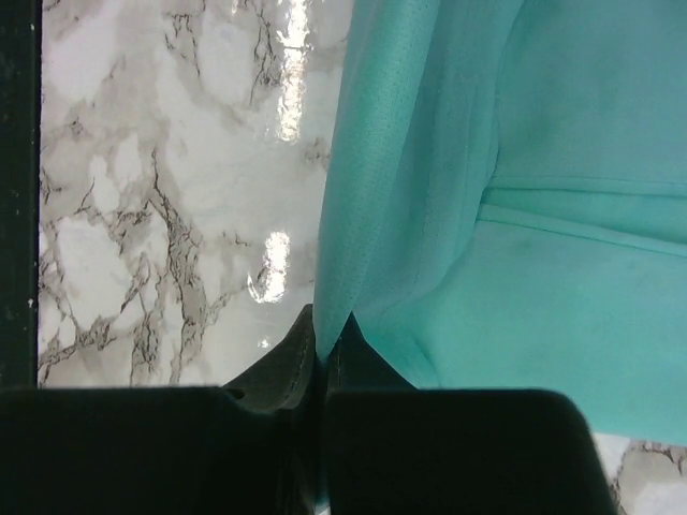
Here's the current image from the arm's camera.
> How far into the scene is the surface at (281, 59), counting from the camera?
18.7cm
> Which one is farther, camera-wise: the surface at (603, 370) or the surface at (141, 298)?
the surface at (141, 298)
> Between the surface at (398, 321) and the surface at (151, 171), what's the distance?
13.7cm
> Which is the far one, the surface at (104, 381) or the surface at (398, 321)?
the surface at (104, 381)
